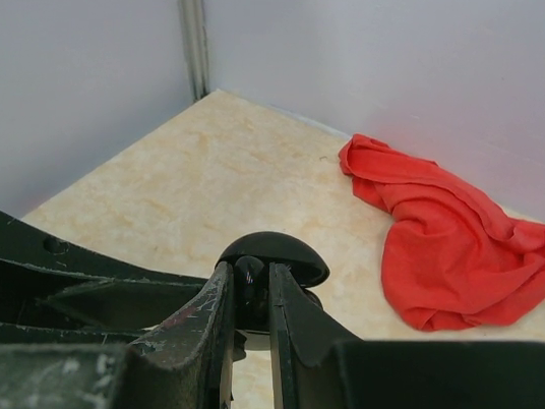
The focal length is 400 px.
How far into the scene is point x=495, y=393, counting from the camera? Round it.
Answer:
Depth: 0.03 m.
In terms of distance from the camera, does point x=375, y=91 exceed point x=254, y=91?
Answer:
no
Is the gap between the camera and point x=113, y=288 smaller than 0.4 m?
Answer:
yes
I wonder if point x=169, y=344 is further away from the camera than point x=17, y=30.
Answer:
no
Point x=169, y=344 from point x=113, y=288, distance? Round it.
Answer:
About 0.09 m apart.
